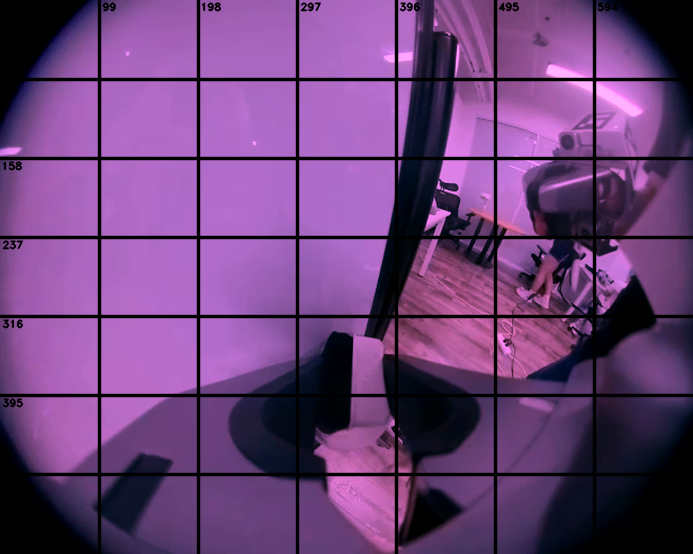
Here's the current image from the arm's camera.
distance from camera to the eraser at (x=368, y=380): 9.5 cm
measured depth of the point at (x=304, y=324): 9.4 cm
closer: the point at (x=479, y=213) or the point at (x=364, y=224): the point at (x=364, y=224)
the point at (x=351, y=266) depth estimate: 10.2 cm
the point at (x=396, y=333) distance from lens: 124.7 cm
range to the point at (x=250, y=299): 6.0 cm
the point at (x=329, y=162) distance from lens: 5.6 cm
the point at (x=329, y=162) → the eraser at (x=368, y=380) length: 12.0 cm
